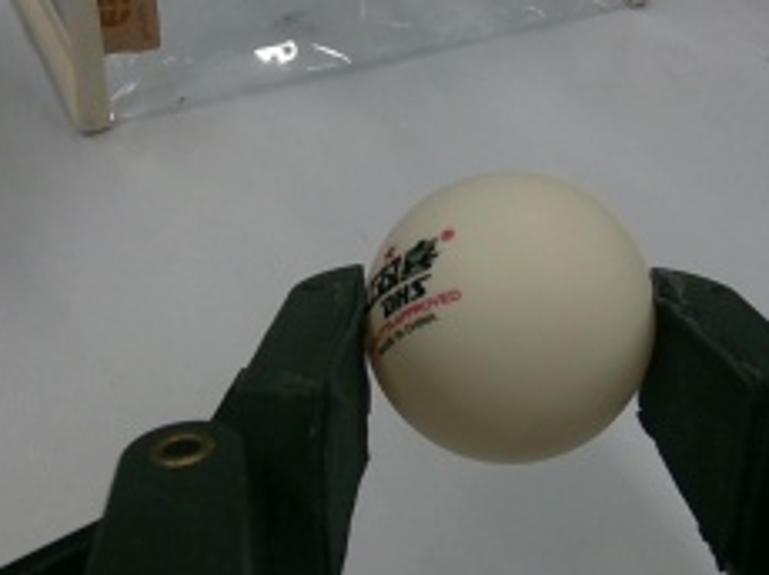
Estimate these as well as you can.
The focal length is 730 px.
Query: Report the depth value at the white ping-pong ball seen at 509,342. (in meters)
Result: Estimated at 0.071 m.
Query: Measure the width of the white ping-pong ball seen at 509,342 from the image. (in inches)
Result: Around 1.2 in, I'd say.
